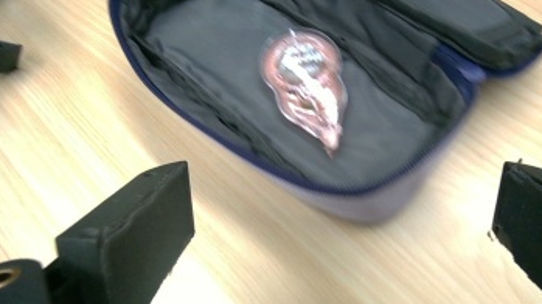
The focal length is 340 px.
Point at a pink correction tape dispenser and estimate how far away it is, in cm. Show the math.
Position in the image: (300, 62)
Endpoints: (280, 109), (339, 78)
Apparent size = sqrt((339 - 280)**2 + (109 - 78)**2) = 67 px
Real size ~ 4.5 cm
Distance = focal length * real size / apparent size = 340 * 4.5 / 67 = 22.8 cm
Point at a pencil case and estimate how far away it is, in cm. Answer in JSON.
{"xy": [426, 36], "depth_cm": 19.1}
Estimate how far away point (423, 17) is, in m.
0.188
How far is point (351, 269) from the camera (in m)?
0.175
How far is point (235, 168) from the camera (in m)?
0.202
